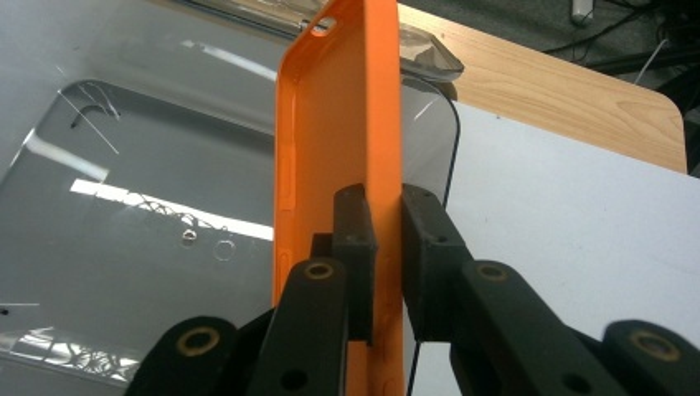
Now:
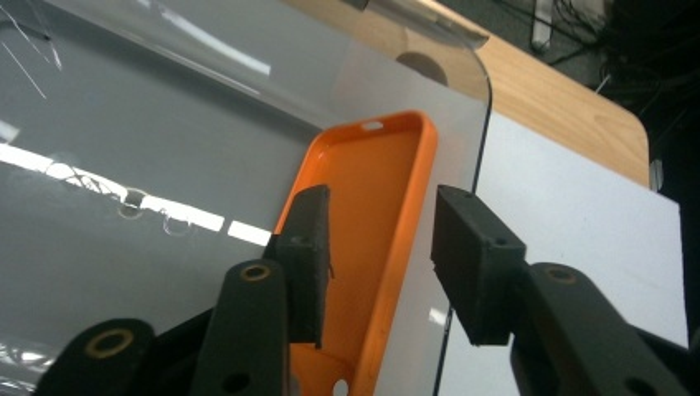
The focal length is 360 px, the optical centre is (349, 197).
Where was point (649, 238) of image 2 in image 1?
[682, 222]
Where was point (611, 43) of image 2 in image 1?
[667, 2]
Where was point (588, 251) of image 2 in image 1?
[609, 241]
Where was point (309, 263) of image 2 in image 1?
on the gripper
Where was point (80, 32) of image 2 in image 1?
[139, 102]
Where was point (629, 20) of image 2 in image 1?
out of view
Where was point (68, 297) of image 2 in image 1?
[149, 312]
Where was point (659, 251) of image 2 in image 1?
[695, 235]
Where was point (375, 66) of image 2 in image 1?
hidden
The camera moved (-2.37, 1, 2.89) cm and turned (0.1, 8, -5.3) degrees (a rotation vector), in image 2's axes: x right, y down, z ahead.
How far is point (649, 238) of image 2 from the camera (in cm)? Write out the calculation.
Same point in image 1: (682, 222)
Lens distortion: small
Corrected for the turn = (682, 222) rotated by (-0.1, -8, 5.3) degrees = (596, 245)
Parallax in x = 596 − 649 = -53 px
Pixels from centre = 596 − 349 = 247 px
Depth = (focal length × move right − pixels from centre × move ahead) ÷ parallax = (360 × (-2.37) − 247 × 2.89) ÷ (-53) = (-853.2 − 713.83) ÷ (-53) = -1567.03 ÷ (-53) = 29.6 cm
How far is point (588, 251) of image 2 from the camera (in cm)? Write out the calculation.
Same point in image 1: (609, 241)
Lens distortion: small
Corrected for the turn = (609, 241) rotated by (-0.1, -8, 5.3) degrees = (535, 258)
Parallax in x = 535 − 588 = -53 px
Pixels from centre = 535 − 349 = 186 px
Depth = (focal length × move right − pixels from centre × move ahead) ÷ parallax = (360 × (-2.37) − 186 × 2.89) ÷ (-53) = (-853.2 − 537.54) ÷ (-53) = -1390.74 ÷ (-53) = 26.2 cm
